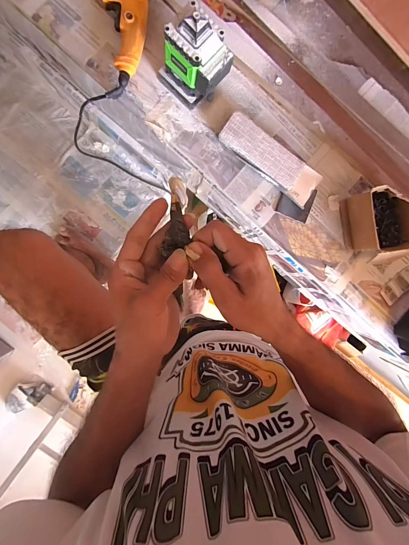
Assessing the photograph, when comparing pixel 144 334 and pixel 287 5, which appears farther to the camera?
pixel 287 5

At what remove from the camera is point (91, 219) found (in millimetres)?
804

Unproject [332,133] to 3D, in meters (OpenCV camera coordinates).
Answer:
(0.293, -0.318, 0.584)

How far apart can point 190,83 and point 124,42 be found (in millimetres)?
155

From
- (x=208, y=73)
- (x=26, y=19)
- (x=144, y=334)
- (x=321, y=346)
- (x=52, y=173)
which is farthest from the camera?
(x=52, y=173)

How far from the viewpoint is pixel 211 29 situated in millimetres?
419

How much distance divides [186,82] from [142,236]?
0.387 meters

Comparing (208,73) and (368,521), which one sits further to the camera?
(208,73)

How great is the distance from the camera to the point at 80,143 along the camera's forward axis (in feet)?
2.552

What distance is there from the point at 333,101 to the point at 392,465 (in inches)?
26.30

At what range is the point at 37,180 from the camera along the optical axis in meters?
0.785

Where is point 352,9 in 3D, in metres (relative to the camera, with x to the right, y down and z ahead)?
(0.330, -0.587, 0.555)

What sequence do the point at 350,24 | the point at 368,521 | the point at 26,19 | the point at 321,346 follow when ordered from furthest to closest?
the point at 350,24
the point at 26,19
the point at 321,346
the point at 368,521

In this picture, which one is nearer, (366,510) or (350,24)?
(366,510)

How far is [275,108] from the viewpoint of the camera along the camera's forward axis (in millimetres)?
574

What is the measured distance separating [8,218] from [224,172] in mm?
641

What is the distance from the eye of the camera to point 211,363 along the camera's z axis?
37.0 cm

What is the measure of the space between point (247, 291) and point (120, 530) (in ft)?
0.624

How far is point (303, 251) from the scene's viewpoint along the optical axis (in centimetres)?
60.7

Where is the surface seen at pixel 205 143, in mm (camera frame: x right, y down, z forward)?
(3, -281, 565)

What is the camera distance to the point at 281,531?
0.163 meters

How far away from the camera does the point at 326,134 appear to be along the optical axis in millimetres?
585

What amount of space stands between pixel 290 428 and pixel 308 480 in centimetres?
5.4
